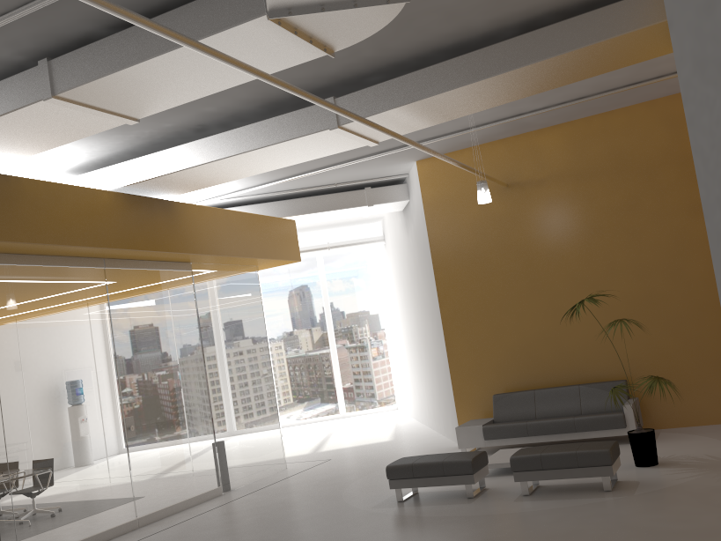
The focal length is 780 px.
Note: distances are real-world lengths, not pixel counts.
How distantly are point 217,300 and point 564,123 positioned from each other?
224 inches

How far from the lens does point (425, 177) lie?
12.3 m

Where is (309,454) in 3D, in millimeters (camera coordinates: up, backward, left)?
(-3254, -13747, 905)

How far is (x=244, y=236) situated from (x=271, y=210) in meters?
1.87

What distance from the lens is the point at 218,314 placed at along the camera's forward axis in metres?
11.5

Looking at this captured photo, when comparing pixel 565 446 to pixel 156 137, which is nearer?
pixel 565 446

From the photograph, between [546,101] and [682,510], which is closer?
[682,510]

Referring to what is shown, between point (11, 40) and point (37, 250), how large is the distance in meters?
2.88

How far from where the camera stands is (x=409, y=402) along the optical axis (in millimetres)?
17421

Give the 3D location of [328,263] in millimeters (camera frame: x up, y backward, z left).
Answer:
(168, -20264, 824)

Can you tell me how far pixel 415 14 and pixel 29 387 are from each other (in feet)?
17.9

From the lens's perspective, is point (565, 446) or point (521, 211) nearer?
point (565, 446)

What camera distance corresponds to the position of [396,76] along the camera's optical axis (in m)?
8.30

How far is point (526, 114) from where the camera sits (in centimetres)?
1054

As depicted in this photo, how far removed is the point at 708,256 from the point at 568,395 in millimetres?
2636

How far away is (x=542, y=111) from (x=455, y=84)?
329 cm

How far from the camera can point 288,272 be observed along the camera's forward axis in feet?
66.2

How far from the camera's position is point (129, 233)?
932 cm

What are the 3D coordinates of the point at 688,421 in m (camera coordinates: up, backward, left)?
(-2.05, -10.61, -4.46)

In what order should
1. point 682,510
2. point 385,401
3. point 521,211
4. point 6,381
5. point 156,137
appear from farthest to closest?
1. point 385,401
2. point 521,211
3. point 156,137
4. point 6,381
5. point 682,510

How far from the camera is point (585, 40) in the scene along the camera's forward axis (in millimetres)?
7027

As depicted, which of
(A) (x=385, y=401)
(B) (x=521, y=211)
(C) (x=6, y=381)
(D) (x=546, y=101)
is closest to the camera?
(C) (x=6, y=381)

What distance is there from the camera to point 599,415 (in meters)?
10.1
